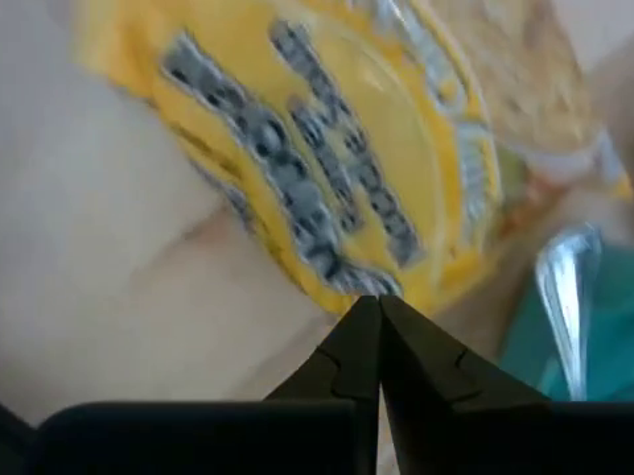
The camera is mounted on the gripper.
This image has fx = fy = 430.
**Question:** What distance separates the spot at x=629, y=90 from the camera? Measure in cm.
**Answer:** 17.0 centimetres

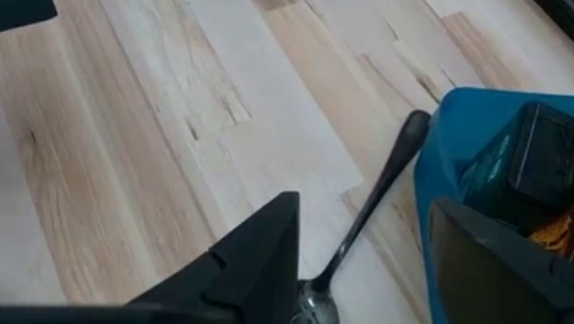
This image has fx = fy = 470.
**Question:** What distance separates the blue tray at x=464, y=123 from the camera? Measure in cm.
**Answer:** 26.5 centimetres

